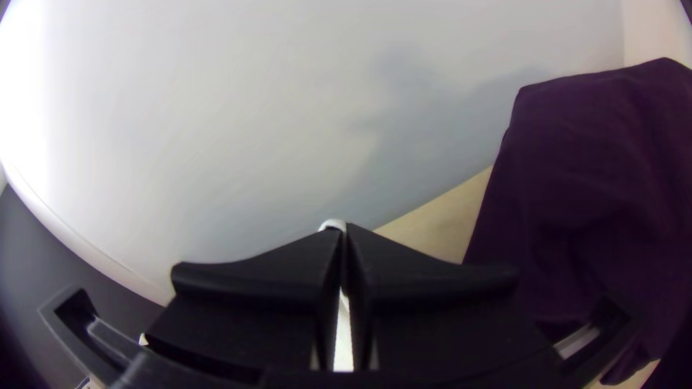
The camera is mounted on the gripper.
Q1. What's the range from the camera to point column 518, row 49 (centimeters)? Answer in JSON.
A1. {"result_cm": 27.5}

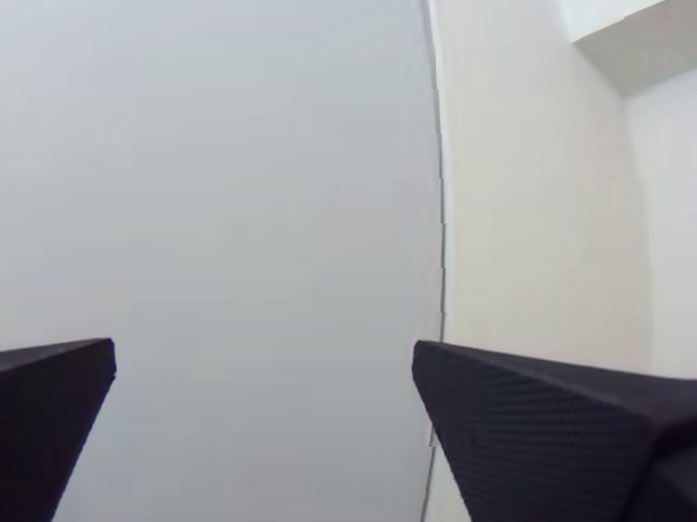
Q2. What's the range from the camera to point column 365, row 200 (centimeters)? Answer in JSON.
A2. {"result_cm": 60.6}

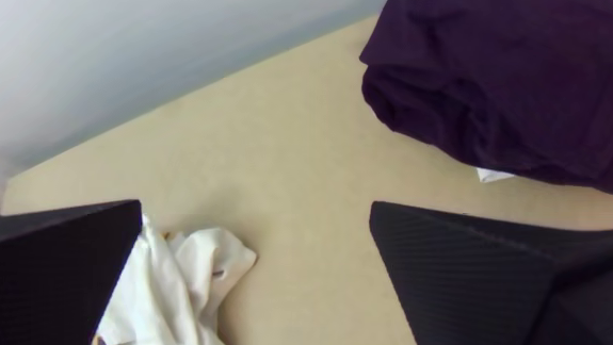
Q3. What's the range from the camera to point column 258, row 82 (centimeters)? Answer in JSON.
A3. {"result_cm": 49.7}

